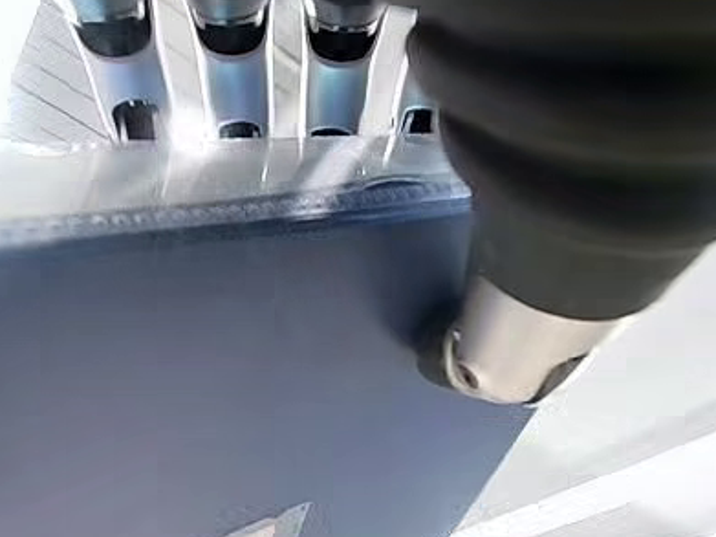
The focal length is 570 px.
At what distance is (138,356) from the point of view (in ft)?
0.246

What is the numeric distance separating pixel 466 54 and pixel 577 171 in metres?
0.018

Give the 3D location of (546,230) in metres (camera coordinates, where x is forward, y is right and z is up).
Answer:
(0.076, 0.023, 0.005)

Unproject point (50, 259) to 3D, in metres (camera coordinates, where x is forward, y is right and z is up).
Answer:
(0.060, -0.034, 0.001)

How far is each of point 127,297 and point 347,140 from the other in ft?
0.178

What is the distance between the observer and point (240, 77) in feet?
0.487

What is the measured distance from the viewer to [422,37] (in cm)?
7.1

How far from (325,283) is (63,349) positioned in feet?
0.126

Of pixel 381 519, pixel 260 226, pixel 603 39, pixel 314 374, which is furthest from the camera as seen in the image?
pixel 381 519

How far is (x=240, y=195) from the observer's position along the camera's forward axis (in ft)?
0.260

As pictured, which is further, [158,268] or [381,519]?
[381,519]

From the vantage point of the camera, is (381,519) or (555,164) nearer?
(555,164)

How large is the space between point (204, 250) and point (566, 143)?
0.143 feet

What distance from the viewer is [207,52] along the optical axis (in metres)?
0.143

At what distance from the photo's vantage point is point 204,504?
0.100m

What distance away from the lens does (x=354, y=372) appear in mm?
105

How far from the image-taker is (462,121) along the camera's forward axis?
0.076m

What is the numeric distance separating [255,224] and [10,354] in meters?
0.034

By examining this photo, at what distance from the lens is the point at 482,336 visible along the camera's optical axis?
0.104 meters

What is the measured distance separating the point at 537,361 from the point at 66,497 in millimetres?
79

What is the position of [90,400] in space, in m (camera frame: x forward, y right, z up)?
(0.074, -0.037, -0.018)

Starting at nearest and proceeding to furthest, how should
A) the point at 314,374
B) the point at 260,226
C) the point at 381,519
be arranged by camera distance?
the point at 260,226 → the point at 314,374 → the point at 381,519

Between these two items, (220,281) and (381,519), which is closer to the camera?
(220,281)
